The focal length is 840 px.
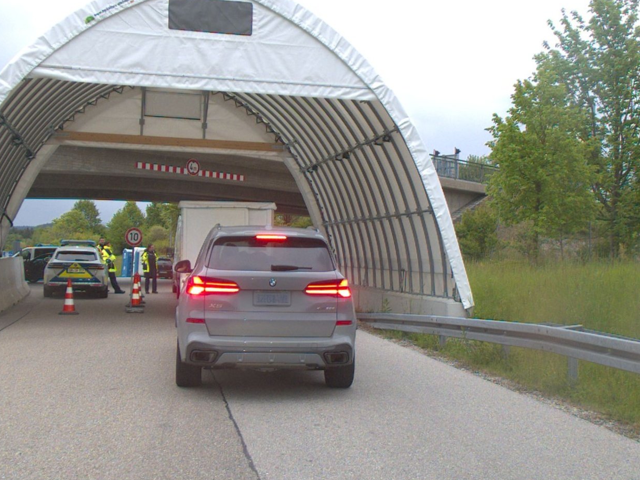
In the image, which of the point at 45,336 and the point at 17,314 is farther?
the point at 17,314

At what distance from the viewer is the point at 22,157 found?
22.5 meters

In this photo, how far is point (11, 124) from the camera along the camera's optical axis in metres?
18.4

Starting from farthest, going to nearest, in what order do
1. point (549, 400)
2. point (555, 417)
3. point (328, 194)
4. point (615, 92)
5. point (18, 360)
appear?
1. point (615, 92)
2. point (328, 194)
3. point (18, 360)
4. point (549, 400)
5. point (555, 417)

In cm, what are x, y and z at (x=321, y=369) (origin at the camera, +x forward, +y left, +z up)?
(938, -1, -138)

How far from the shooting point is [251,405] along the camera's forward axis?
8294mm

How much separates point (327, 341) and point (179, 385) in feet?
6.17

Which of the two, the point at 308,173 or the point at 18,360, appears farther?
the point at 308,173

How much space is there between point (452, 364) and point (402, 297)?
8.08 metres

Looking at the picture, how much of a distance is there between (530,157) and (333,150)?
26.7 feet

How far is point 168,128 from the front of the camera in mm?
25693

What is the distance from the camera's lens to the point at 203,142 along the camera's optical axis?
2583cm

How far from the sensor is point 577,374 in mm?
10132

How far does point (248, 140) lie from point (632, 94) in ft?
51.6

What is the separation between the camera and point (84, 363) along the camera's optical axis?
432 inches

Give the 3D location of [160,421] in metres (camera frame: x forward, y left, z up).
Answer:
(7.41, 1.41, -1.53)

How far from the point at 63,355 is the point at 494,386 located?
5932mm

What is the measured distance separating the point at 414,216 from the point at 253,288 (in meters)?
11.0

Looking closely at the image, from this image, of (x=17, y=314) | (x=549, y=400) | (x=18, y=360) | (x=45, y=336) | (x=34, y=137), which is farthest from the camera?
(x=34, y=137)

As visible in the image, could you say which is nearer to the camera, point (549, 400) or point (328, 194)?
point (549, 400)

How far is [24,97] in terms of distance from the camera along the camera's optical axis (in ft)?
58.5

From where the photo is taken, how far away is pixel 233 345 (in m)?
8.40

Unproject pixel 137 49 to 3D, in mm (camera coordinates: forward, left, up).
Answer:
(15677, 3416, 3401)
